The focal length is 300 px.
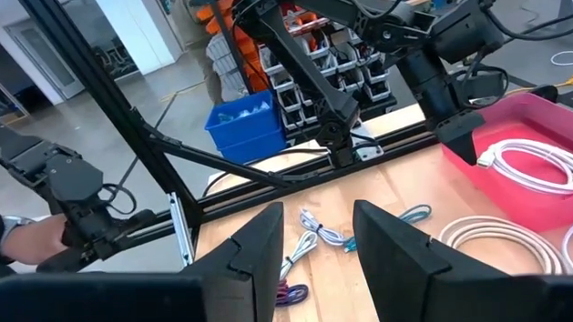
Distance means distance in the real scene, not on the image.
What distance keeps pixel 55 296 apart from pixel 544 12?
4.073 metres

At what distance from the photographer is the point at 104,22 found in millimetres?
5492

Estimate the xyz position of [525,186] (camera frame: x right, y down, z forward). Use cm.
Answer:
(35.6, 3.9, 43.2)

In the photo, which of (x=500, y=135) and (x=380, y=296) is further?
(x=500, y=135)

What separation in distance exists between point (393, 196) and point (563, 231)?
0.781ft

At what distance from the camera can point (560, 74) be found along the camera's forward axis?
6.819 ft

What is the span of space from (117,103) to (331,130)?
39.3 centimetres

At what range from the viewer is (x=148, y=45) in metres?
5.619

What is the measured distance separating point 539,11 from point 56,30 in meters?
3.991

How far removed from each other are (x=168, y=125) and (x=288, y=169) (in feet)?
11.510

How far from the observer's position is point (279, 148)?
7.806 feet

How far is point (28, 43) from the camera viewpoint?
5.405m

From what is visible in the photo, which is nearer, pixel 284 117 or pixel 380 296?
pixel 380 296

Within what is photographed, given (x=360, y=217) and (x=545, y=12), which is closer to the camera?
(x=360, y=217)

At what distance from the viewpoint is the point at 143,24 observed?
5.430 meters

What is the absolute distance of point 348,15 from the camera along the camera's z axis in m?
0.443

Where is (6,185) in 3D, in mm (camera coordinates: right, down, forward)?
(-3402, 293, 3602)

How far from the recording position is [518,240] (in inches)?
16.04

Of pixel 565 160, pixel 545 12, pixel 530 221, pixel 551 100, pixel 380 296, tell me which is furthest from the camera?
pixel 545 12

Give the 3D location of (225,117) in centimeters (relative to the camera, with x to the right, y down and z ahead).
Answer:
(-53.4, -38.0, 260.5)

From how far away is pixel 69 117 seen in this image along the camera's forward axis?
17.637ft

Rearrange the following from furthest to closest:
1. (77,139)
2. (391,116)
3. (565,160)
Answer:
1. (77,139)
2. (391,116)
3. (565,160)

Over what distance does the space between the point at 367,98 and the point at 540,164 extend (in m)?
1.936
